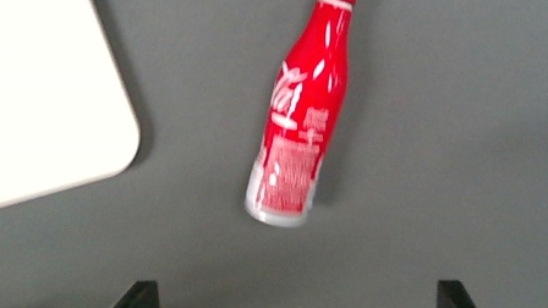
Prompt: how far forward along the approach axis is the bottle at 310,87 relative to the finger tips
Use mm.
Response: 186 millimetres

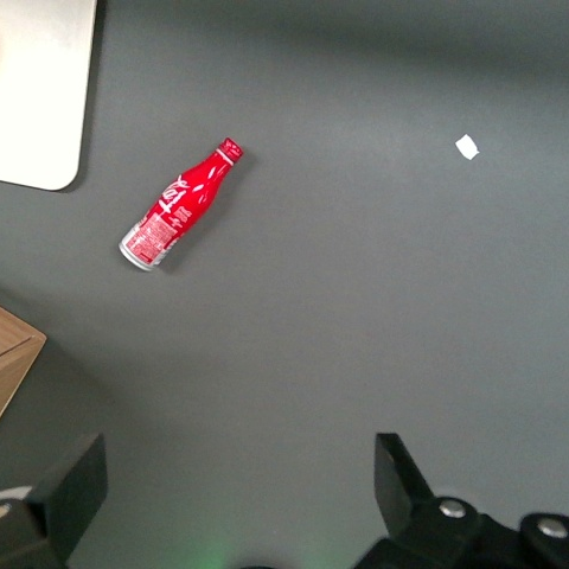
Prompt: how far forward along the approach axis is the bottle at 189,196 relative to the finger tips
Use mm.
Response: 396 millimetres

